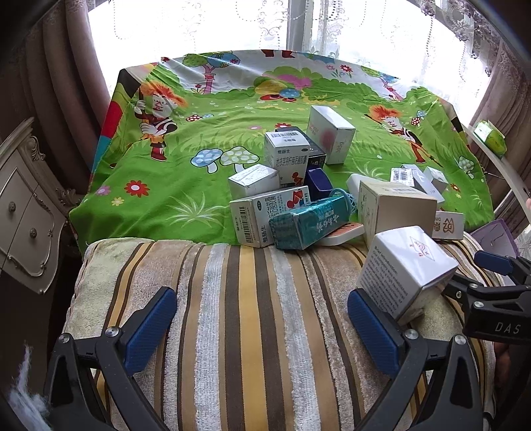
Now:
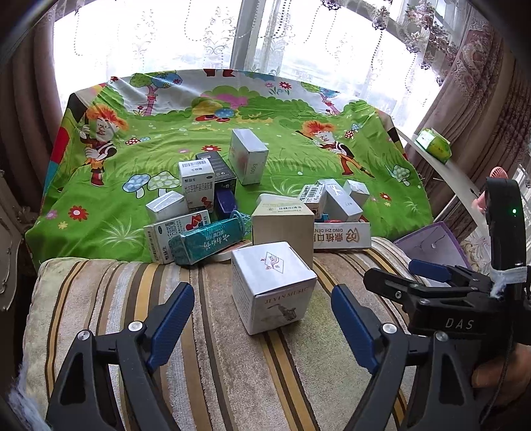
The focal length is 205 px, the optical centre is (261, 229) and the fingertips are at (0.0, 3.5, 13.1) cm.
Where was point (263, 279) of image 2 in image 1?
[421, 267]
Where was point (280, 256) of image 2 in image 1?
[423, 242]
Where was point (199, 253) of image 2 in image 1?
[311, 235]
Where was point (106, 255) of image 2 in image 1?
[174, 235]
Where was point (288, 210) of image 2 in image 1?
[405, 192]
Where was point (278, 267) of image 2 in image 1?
[428, 253]
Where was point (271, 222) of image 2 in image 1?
[396, 204]
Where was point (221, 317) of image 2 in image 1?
[349, 315]
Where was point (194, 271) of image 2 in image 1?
[305, 256]
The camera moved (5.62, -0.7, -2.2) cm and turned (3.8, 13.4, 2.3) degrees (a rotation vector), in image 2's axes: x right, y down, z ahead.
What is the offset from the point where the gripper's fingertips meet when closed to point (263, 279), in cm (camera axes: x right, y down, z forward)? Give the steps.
Same point in image 1: (421, 267)
Lens distortion: too large to triangulate
Estimated depth ≈ 11.0 cm
Right of the camera = (x − centre x) × depth ÷ focal length = (263 − 261) × 11.0 ÷ 205 = 0.1 cm
Down from the camera = (y − centre y) × depth ÷ focal length = (279 − 229) × 11.0 ÷ 205 = 2.7 cm
Offset = (right, down, depth) − fingertips = (0.1, 2.7, 11.0) − (0.0, 3.5, 13.1) = (0.1, -0.8, -2.1) cm
Between the fingers? maybe
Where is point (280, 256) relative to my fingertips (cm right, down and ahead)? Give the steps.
Same point in image 1: (423, 242)
Lens distortion: too large to triangulate
Estimated depth ≈ 12.8 cm
Right of the camera = (x − centre x) × depth ÷ focal length = (280 − 261) × 12.8 ÷ 205 = 1.2 cm
Down from the camera = (y − centre y) × depth ÷ focal length = (256 − 229) × 12.8 ÷ 205 = 1.7 cm
Offset = (right, down, depth) − fingertips = (1.2, 1.7, 12.8) − (0.0, 3.5, 13.1) = (1.2, -1.8, -0.3) cm
Between the fingers? maybe
